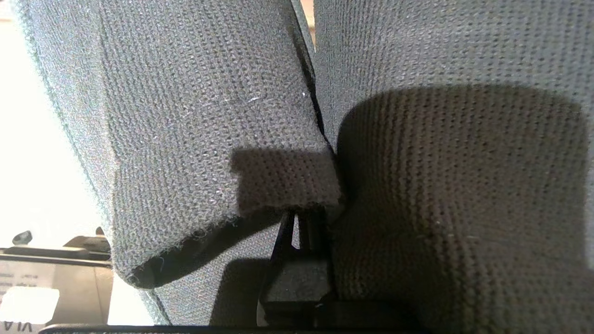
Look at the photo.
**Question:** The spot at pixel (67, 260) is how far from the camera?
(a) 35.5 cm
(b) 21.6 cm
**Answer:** (a) 35.5 cm

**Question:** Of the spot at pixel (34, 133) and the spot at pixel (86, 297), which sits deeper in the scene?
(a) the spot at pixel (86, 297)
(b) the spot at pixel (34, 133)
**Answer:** (b) the spot at pixel (34, 133)

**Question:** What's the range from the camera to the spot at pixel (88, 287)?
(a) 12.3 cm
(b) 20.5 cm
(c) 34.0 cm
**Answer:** (c) 34.0 cm

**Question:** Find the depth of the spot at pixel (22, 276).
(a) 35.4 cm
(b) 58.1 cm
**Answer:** (a) 35.4 cm

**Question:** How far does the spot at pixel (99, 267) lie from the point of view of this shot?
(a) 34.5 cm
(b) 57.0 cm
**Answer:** (a) 34.5 cm

